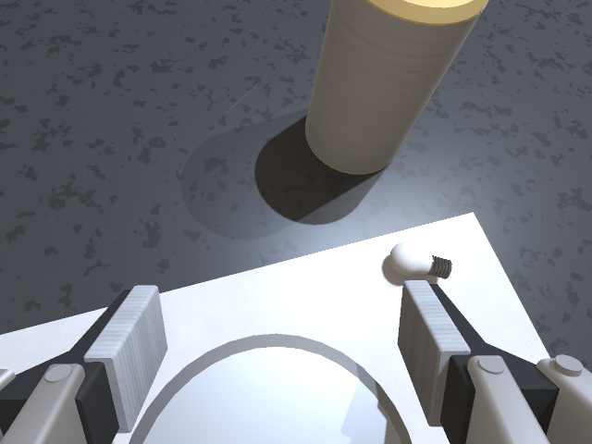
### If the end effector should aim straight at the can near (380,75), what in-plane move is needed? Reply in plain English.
In the plane normal to the approach direction, the tool must move to align with the can near (380,75) by 4.4 cm right and 6.4 cm up.

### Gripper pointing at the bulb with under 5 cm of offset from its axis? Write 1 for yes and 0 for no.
0

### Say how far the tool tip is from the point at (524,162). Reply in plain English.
Distance from the claw tips to the point at (524,162) is estimated at 24.9 cm.

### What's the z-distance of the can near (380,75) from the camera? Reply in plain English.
From the lens, the can near (380,75) is about 18.3 cm away.

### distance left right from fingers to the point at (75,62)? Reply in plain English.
The side-to-side move that centers the gripper on the point at (75,62) is 14.7 cm left.

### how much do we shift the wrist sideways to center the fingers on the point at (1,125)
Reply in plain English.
Laterally, the point at (1,125) lies away from the gripper tips by 17.9 cm left.

